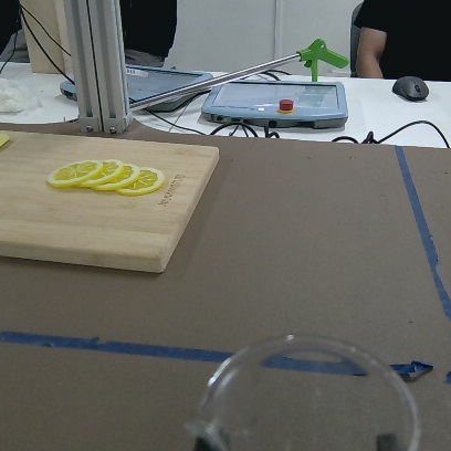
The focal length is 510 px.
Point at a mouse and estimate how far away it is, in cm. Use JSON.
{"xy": [409, 86], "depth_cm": 120.3}
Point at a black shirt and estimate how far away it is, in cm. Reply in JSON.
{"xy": [437, 19], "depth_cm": 159.3}
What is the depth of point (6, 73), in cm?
132.6
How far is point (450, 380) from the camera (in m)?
0.344
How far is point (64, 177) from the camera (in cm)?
54.5
